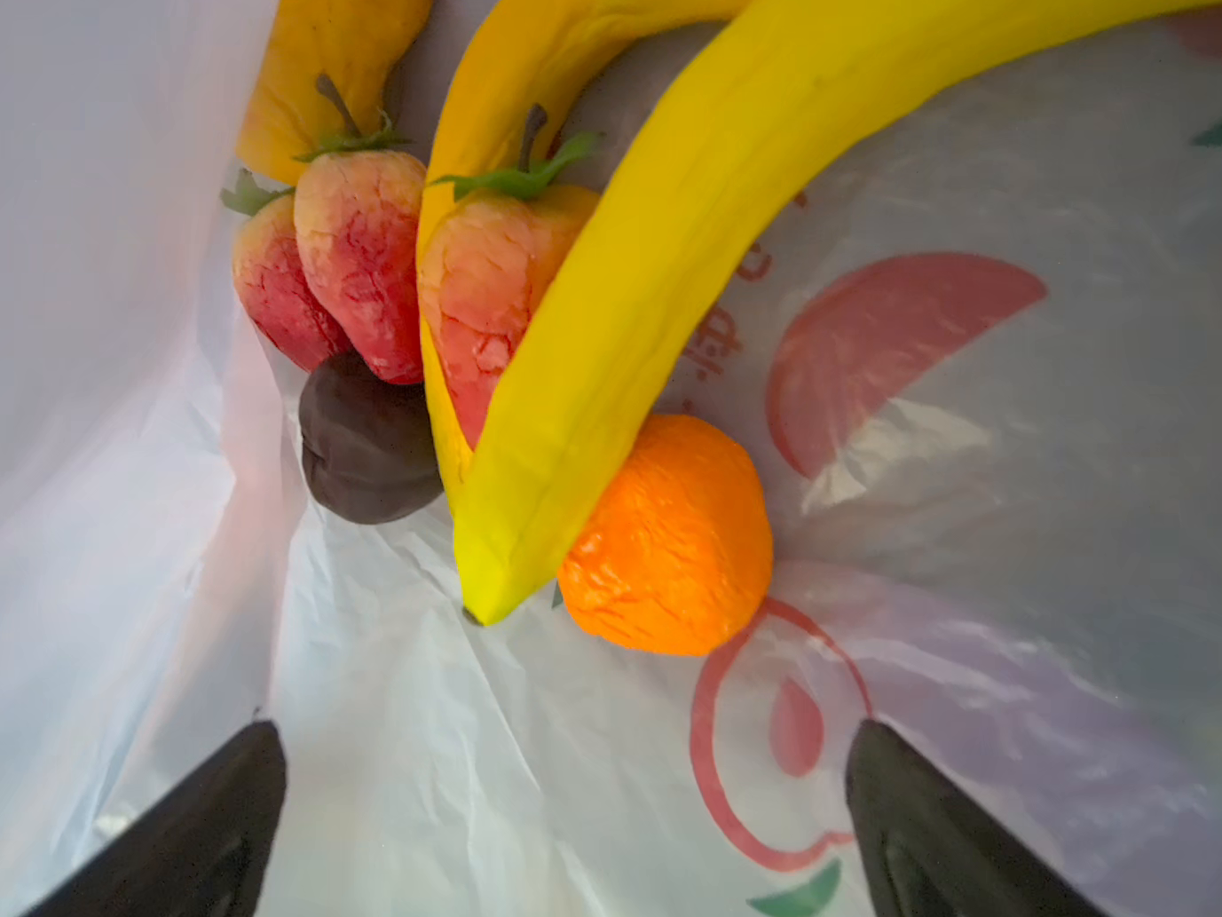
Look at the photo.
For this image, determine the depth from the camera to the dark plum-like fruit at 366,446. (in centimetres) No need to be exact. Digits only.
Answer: 20
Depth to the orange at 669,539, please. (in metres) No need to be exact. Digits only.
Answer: 0.13
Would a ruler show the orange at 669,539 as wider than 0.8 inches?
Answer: Yes
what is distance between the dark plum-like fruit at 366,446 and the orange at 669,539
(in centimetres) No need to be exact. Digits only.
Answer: 11
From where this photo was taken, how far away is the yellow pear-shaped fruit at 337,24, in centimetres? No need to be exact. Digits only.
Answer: 18
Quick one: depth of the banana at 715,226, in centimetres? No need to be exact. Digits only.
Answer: 11
